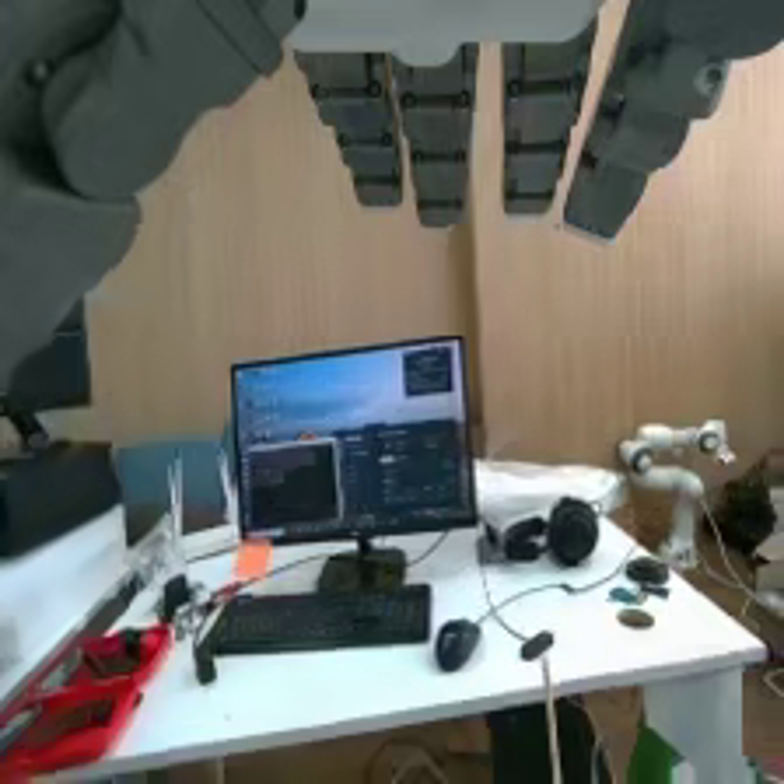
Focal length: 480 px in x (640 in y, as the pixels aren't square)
What's the span of the monitor along its longest direction? I need it in centimeters.
Answer: 53.1 centimeters
